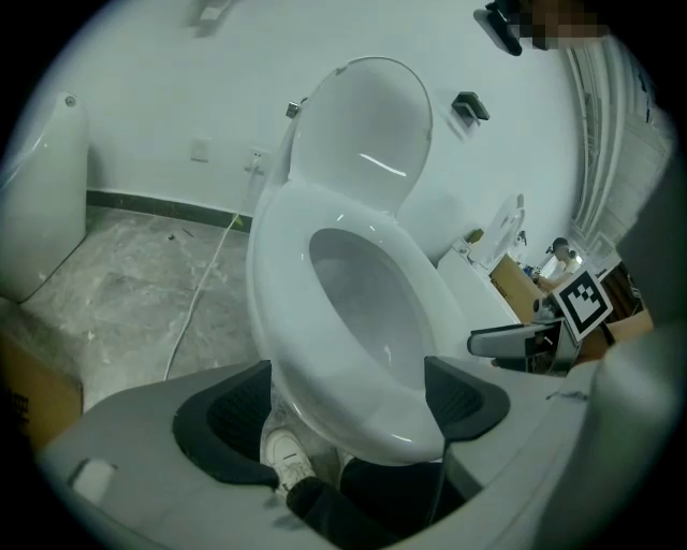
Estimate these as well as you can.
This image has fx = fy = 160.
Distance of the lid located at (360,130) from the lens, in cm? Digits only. 30.3
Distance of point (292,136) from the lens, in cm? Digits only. 27.1
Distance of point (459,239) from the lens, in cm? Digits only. 83.0
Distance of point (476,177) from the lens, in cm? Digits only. 75.5
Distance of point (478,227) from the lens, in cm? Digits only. 106.4
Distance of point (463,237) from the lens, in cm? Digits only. 111.2
